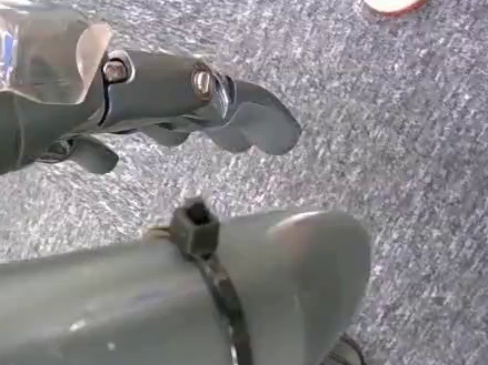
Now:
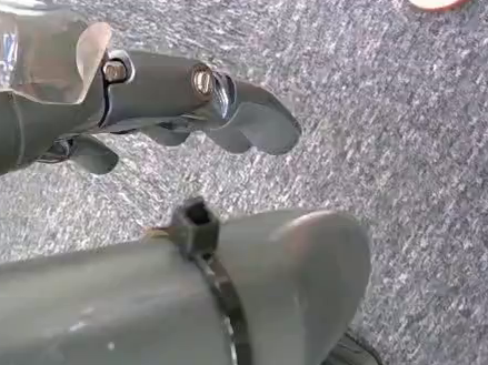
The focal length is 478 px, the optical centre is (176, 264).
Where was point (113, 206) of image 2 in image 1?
[95, 215]
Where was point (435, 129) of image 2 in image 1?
[399, 125]
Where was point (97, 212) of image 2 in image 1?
[78, 222]
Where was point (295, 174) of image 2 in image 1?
[269, 175]
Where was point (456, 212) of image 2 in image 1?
[424, 203]
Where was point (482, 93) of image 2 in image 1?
[441, 89]
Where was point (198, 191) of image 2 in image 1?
[176, 196]
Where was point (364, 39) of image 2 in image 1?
[328, 43]
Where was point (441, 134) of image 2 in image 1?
[406, 130]
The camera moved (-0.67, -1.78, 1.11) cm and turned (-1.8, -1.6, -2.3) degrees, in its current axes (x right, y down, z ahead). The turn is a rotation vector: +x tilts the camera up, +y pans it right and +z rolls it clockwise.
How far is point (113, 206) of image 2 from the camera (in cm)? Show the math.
Match in image 1: (95, 215)
Lens distortion: small
With the camera's turn undone = (95, 215) rotated by (1.8, 1.6, 2.3) degrees = (111, 197)
Shift in y = 197 − 206 = -9 px, too small to triangulate
Estimated depth ≈ 84.4 cm
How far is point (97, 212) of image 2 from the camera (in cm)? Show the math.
Match in image 1: (78, 222)
Lens distortion: small
With the camera's turn undone = (78, 222) rotated by (1.8, 1.6, 2.3) degrees = (94, 203)
Shift in y = 203 − 212 = -9 px, too small to triangulate
Estimated depth ≈ 86.9 cm
